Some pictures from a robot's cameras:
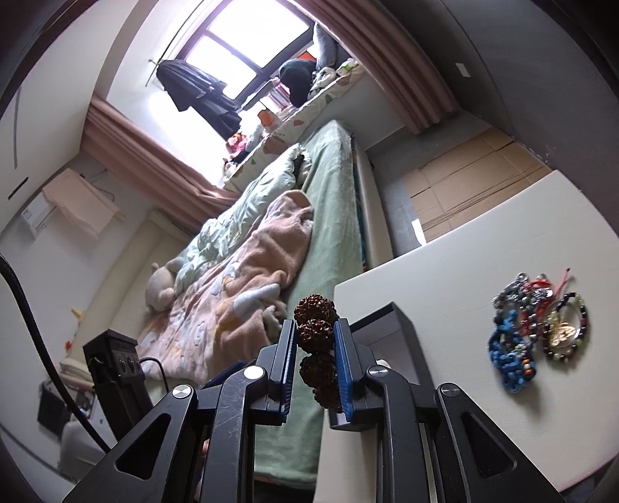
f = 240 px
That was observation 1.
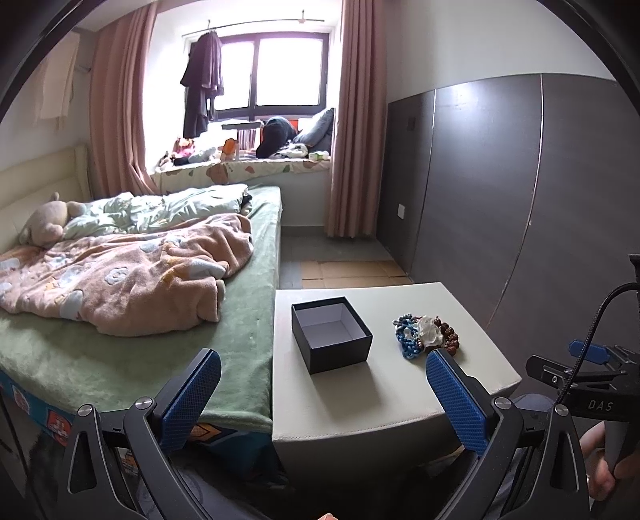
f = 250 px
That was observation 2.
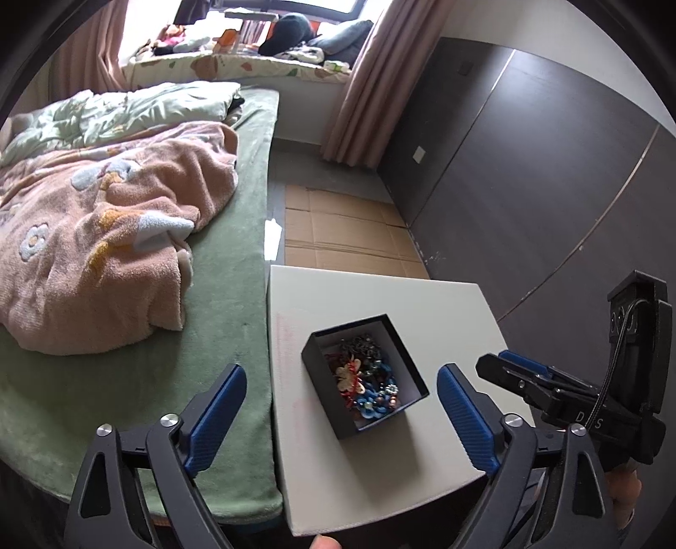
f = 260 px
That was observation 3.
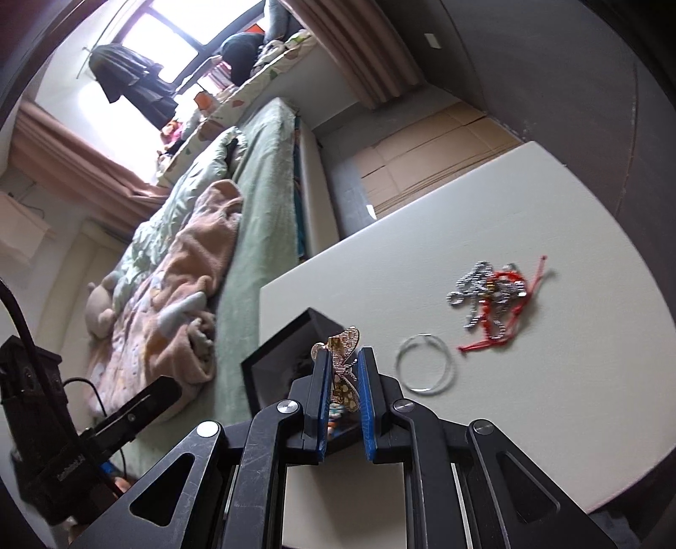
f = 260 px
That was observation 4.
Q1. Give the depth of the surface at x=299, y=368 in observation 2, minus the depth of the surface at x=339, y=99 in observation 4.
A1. -93.1 cm

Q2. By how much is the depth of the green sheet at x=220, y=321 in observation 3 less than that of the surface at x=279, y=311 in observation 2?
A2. 20.2 cm

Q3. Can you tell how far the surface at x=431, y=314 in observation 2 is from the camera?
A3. approx. 50.5 cm

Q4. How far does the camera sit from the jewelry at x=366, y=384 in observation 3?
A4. approx. 28.2 cm

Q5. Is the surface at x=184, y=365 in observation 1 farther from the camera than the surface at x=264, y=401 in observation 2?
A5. yes

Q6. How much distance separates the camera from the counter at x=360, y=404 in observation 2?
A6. approx. 31.6 cm

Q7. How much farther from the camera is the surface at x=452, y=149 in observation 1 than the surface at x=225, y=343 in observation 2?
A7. 63.9 cm

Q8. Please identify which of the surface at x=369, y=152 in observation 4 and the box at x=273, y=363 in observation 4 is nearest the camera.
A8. the box at x=273, y=363 in observation 4

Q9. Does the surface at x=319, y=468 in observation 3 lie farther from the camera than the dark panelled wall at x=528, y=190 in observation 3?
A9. no

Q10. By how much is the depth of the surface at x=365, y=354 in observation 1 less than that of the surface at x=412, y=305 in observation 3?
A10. 33.5 cm

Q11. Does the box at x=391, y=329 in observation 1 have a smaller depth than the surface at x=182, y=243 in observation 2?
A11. yes

